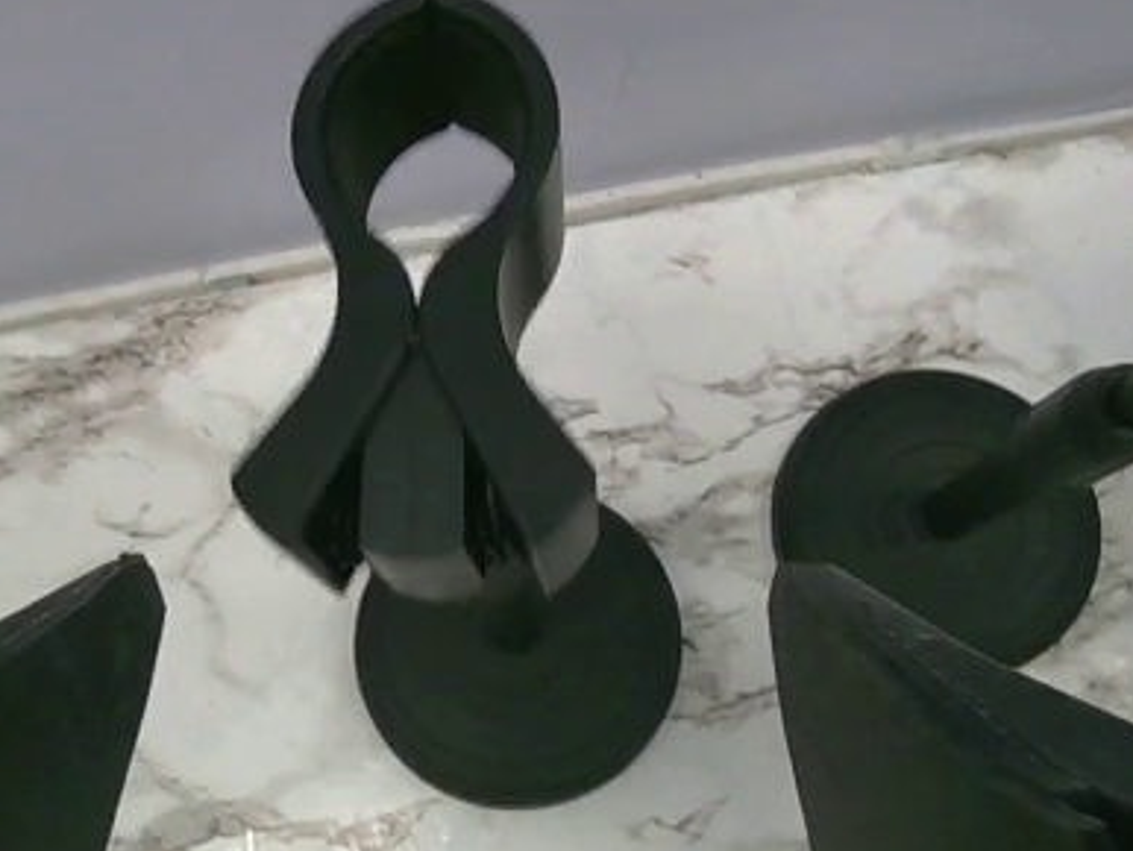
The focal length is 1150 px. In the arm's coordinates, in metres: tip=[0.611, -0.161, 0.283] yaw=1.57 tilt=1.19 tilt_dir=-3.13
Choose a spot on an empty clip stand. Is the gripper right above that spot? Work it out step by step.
Empty clip stand: pixel (441, 438)
Spot straight below the gripper: (529, 732)
Error right in the image ≈ -0.006 m
Error up in the image ≈ 0.027 m
Image right, in the arm's axes = (cos(yaw), sin(yaw)) = (cos(1.57), sin(1.57)) = (0.001, 1.000)
Image up, in the arm's axes = (-sin(yaw), cos(yaw)) = (-1.000, 0.001)
Move = error right × image right + error up × image up = -0.006 × (0.001, 1.000) + 0.027 × (-1.000, 0.001) = (-0.027, -0.006) m
Target = tip + move = (0.611, -0.161) + (-0.027, -0.006) = (0.584, -0.167) m
Length of the move = √((-0.027)² + (-0.006)²) = 0.028 m
Lined up (within 0.02 m)? 0.028 ≥ 0.02, so no
